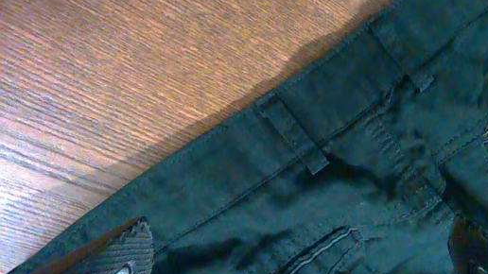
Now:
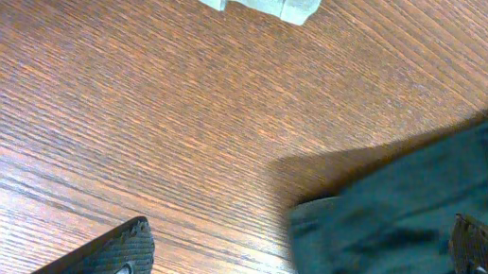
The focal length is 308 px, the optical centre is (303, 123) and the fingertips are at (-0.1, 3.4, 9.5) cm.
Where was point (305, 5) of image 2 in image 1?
out of view
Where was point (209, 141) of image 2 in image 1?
[211, 111]
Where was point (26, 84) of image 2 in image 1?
[15, 47]
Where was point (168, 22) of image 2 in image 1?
out of view
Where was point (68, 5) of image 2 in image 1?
out of view
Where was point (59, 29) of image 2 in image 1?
out of view
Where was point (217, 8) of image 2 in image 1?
out of view
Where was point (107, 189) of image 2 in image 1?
[104, 159]
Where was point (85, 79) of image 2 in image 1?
[79, 44]
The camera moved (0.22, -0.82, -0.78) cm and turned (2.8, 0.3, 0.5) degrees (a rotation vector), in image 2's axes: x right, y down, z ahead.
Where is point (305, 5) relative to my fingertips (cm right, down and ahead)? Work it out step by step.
Match in image 1: out of view, so can't triangulate
Depth ≈ 15.0 cm
Right of the camera = (x - centre x) * depth / focal length = (305 - 303) * 15.0 / 308 = 0.1 cm
Down from the camera = (y - centre y) * depth / focal length = (5 - 123) * 15.0 / 308 = -5.7 cm
From the fingertips = (right, down, depth) - fingertips = (0.1, -5.7, 15.0) - (-0.1, 3.4, 9.5) = (0.2, -9.1, 5.5) cm
Between the fingers? no
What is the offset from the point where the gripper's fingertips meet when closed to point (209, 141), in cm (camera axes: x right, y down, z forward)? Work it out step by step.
Match in image 1: (211, 111)
Lens distortion: small
Without the rotation = (211, 111) rotated by (-2.8, -0.3, -0.5) degrees = (209, 127)
Shift in y = 127 - 141 = -14 px
Pixels from centre = 127 - 123 = 4 px
Depth = (focal length * move down - pixels from centre * move ahead) / shift = (308 * (-0.82) - 4 * (-0.78)) / (-14) = (-252.56 - (-3.12)) / (-14) = -249.44 / (-14) = 17.8 cm
Right of the camera = (x - centre x) * depth / focal length = (209 - 303) * 17.8 / 308 = -5.4 cm
Down from the camera = (y - centre y) * depth / focal length = (141 - 123) * 17.8 / 308 = 1.0 cm
From the fingertips = (right, down, depth) - fingertips = (-5.4, 1.0, 17.8) - (-0.1, 3.4, 9.5) = (-5.3, -2.4, 8.3) cm
Between the fingers? no
